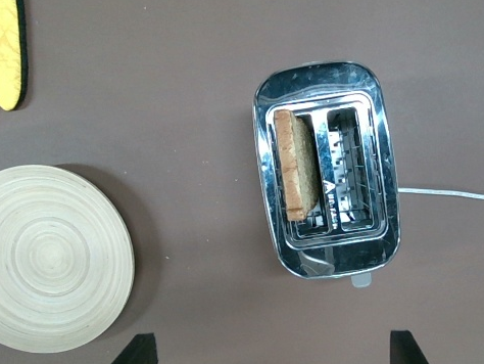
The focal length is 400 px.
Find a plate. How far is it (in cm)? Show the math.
Location: (54, 260)
Edges: (53, 167), (53, 352)
Size in the image = 352 - 167 = 185 px
Actual size ~ 29.7 cm
Distance from the camera = focal length * actual size / size in the image = 400 * 29.7 / 185 = 64.2 cm
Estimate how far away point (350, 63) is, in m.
0.44
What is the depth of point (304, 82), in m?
0.44
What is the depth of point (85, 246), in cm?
63.3
